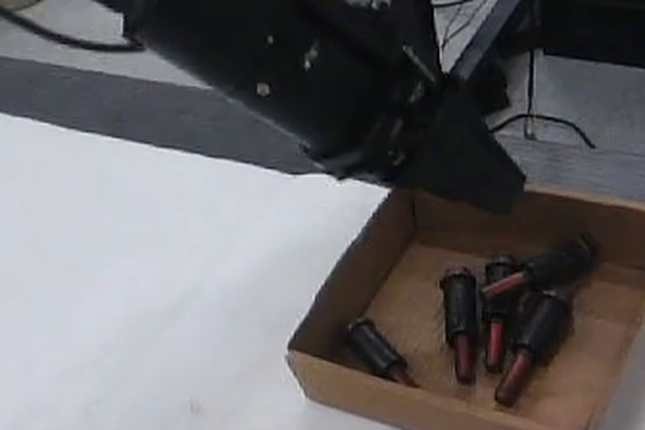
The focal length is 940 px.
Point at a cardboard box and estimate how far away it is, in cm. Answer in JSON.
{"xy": [419, 233], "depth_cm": 57.7}
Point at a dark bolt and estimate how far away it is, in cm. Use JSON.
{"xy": [551, 319], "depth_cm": 49.3}
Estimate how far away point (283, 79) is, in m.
0.381
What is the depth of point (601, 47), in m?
1.799
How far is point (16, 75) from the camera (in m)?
0.816
